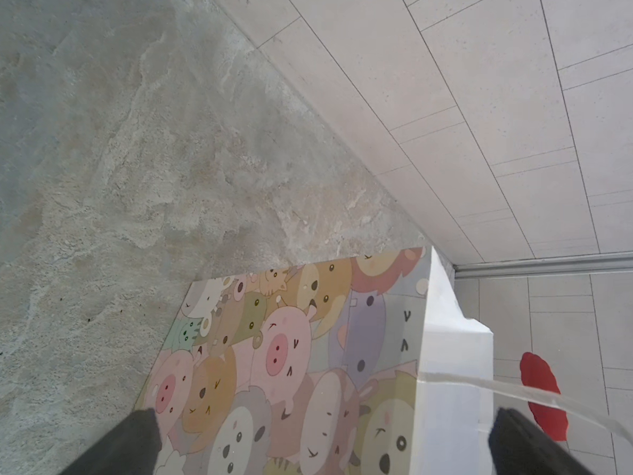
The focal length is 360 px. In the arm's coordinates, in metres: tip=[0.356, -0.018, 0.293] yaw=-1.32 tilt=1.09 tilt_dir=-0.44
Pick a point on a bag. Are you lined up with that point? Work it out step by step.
Bag: at (274, 353)
Spot straight below the gripper: (24, 371)
Offset right in the picture ≈ 0.100 m
Offset up in the picture ≈ 0.012 m
Picture right, in the arm's axes = (cos(yaw), sin(yaw)) = (cos(-1.32), sin(-1.32)) = (0.248, -0.969)
Picture up, in the arm's axes = (-sin(yaw), cos(yaw)) = (0.969, 0.248)
Move = offset right × picture right + offset up × picture up = 0.100 × (0.248, -0.969) + 0.012 × (0.969, 0.248) = (0.036, -0.094) m
New position = tip + move = (0.356, -0.018) + (0.036, -0.094) = (0.392, -0.112) m
Distance to move = √(0.036² + (-0.094)²) = 0.101 m
Lined up (within 0.02 m)? 0.101 ≥ 0.02, so no
